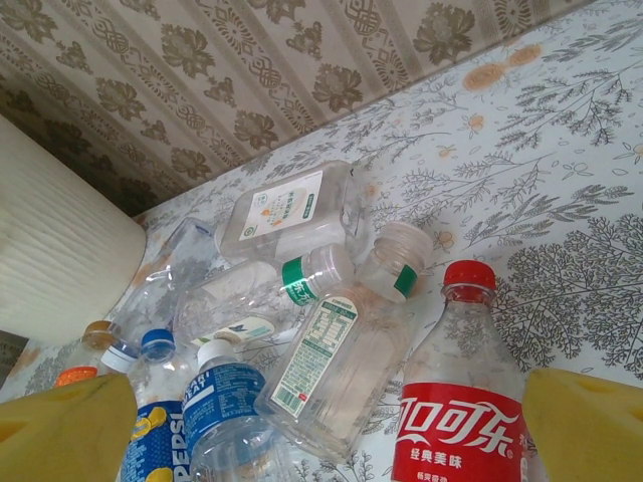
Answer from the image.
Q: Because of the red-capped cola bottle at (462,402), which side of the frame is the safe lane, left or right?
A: Left.
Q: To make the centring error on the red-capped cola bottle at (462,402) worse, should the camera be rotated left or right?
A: Left.
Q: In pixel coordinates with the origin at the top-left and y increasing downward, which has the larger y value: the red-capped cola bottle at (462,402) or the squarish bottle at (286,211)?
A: The red-capped cola bottle.
